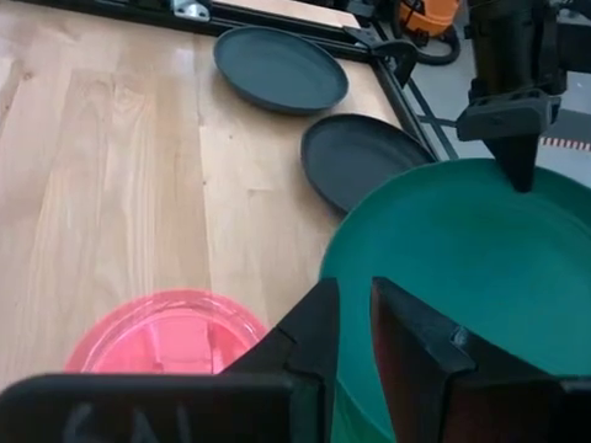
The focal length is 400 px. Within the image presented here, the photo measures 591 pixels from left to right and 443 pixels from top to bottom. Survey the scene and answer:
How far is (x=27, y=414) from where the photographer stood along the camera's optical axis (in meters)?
0.036

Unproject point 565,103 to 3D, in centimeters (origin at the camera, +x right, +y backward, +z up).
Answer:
(214.5, -303.1, 93.4)

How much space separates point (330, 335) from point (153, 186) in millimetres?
365

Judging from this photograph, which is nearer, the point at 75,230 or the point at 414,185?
the point at 414,185

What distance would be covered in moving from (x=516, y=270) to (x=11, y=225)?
41.4cm

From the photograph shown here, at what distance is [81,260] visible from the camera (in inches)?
13.16

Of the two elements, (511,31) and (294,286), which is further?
(294,286)

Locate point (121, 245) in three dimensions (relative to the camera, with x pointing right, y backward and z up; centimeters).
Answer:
(-15.1, -35.2, -2.1)

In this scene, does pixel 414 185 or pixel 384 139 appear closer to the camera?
pixel 414 185

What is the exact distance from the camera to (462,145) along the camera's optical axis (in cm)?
229.1

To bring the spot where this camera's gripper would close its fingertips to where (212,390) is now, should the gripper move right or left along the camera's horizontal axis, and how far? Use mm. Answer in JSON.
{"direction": "left", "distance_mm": 23}

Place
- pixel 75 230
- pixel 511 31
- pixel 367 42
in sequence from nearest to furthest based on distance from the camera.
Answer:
pixel 511 31 → pixel 75 230 → pixel 367 42

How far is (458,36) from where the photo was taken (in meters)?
3.328

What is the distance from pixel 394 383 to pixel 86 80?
50.9 centimetres

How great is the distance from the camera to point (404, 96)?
611 millimetres

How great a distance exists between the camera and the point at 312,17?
72.4 cm

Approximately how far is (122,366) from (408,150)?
420mm

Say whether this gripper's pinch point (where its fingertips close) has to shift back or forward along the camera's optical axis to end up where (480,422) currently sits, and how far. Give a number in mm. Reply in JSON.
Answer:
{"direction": "back", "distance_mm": 61}

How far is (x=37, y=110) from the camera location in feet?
1.386

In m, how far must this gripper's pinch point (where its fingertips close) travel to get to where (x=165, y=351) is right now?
0.241

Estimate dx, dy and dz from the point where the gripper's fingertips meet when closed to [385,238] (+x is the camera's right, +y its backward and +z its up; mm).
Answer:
(55, -198, 6)

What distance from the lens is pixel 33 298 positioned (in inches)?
12.06

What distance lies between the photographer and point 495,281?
0.308m

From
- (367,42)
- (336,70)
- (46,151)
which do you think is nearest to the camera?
(46,151)

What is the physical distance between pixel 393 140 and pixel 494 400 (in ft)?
1.714

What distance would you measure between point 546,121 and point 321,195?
230mm

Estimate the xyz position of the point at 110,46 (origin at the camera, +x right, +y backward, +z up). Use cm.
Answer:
(-23.8, -52.0, 22.6)
